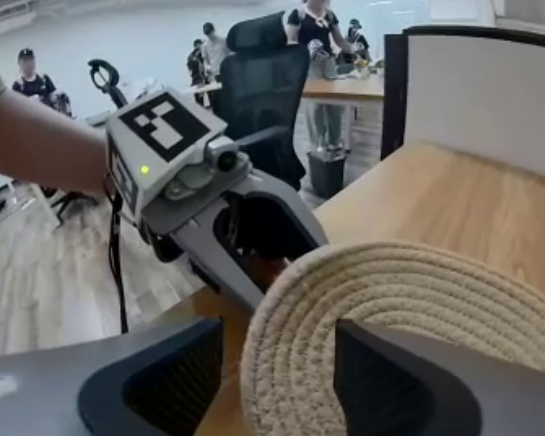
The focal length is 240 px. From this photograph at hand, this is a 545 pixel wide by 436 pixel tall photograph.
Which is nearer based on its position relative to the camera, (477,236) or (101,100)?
(477,236)

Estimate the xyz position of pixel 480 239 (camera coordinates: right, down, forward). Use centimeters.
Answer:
(24.7, 2.9, 24.2)

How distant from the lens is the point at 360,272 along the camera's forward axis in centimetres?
15.6

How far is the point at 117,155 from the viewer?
156 millimetres

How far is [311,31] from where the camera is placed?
5.478 feet

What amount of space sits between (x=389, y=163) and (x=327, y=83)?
4.660 ft

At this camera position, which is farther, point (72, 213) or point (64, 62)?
point (64, 62)

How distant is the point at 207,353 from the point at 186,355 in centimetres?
1.1

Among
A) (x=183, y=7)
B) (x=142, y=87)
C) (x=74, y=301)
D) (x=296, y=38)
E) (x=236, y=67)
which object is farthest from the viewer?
(x=183, y=7)

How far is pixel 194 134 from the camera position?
17.5 centimetres

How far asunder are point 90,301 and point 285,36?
72.75 inches

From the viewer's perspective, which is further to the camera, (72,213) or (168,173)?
(72,213)

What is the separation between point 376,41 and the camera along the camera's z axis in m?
3.958

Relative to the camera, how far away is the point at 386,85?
1.978 feet

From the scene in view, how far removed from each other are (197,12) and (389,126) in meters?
6.151

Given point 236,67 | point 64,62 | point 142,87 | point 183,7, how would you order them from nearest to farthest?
point 236,67 < point 142,87 < point 64,62 < point 183,7

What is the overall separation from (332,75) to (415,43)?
65.72 inches

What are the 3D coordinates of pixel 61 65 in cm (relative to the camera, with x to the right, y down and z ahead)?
(-420.3, -295.1, 345.8)

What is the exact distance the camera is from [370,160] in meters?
2.202

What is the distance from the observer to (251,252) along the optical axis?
0.830 feet

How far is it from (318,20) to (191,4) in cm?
470.5

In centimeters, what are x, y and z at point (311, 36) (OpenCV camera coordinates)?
(31.6, -146.1, 169.0)

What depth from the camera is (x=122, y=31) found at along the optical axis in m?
3.844
